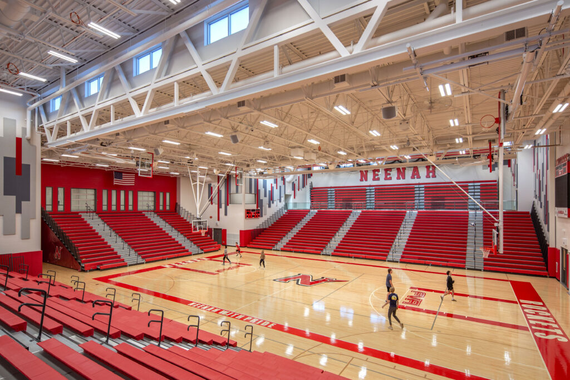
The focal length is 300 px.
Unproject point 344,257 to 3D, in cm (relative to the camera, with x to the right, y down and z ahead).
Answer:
(457, 519, 2294)

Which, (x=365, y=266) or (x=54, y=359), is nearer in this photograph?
(x=54, y=359)

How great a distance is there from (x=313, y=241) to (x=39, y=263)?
1880 cm

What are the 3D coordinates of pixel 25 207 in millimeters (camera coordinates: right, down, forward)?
(-12922, 859, 14820)

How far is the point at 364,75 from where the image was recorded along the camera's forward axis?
7383 millimetres

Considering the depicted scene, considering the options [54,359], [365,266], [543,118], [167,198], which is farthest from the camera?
[167,198]

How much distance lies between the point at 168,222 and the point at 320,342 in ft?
76.6

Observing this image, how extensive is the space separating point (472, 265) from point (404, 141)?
9013mm

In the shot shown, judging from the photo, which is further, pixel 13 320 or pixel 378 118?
pixel 378 118

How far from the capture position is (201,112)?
1095 cm

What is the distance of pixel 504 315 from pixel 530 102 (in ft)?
24.9

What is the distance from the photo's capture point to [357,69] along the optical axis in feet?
19.2

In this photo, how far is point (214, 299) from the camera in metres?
12.0

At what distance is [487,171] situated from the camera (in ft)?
85.3

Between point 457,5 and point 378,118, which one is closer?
point 457,5

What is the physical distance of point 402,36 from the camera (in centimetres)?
538

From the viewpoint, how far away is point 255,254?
79.5 ft

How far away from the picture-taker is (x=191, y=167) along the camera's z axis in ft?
84.9

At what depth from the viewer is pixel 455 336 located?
27.7 feet

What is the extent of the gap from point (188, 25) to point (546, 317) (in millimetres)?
14404

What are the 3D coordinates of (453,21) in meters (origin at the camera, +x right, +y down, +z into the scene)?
(2.81, -2.80, 4.96)

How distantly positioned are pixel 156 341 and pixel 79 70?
10.6 m

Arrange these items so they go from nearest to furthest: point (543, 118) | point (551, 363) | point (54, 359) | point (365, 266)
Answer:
point (54, 359)
point (551, 363)
point (543, 118)
point (365, 266)
